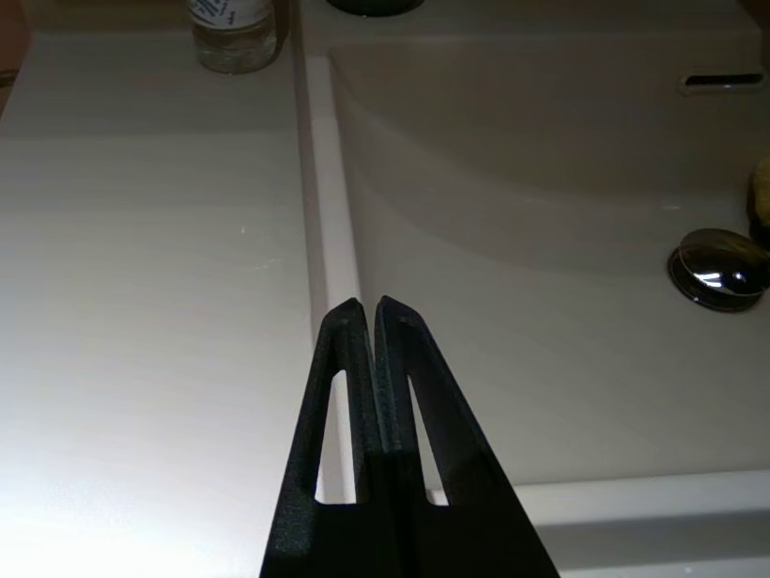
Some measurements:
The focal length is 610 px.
If arms enter from the left and right edges of the photo and the nearer arm always does the grasp, should the right arm take the plug? Format: JSON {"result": "yes"}
Would you need to subtract from the plug's x-coordinate to reach the centre's x? Format: JSON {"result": "yes"}
